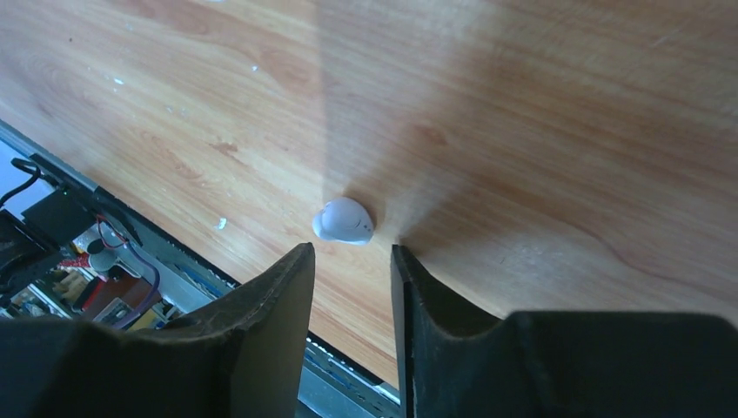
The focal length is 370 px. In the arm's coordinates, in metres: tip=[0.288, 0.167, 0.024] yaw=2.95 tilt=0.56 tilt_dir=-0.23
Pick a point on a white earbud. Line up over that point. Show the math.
White earbud: at (342, 222)
Spot straight below the gripper: (354, 246)
Error right in the picture: about -0.004 m
Error up in the picture: about 0.015 m
Picture right, in the arm's axes = (cos(yaw), sin(yaw)) = (cos(2.95), sin(2.95)) = (-0.982, 0.190)
Picture up, in the arm's axes = (-sin(yaw), cos(yaw)) = (-0.190, -0.982)
Move = error right * picture right + error up * picture up = -0.004 * (-0.982, 0.190) + 0.015 * (-0.190, -0.982) = (0.001, -0.015) m
Goal = tip + move = (0.288, 0.167) + (0.001, -0.015) = (0.289, 0.152) m
Length of the move = sqrt(0.001^2 + (-0.015)^2) = 0.015 m
Lined up before the move (within 0.02 m)? 0.015 < 0.02, so yes
